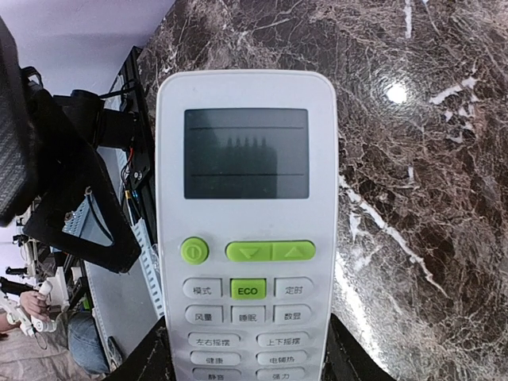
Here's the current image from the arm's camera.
> Output the position of the grey-green display relative to the camera: x, y, z in centimetres, axes x right, y up, z forward.
[0.0, 1.1, 7.6]
> pos of the green arrow bar relative to cam, x right, y up, z forward, in centimetres
[0.7, -1.7, 7.7]
> Express the location of the round green button relative to the camera as a 3D vector in centimetres, with the axes being x right, y up, z forward.
[-1.5, -1.7, 7.6]
> Provide the 3D position vector of the green ECO key in the camera's frame, axes x right, y up, z forward, in centimetres.
[0.1, -2.9, 7.7]
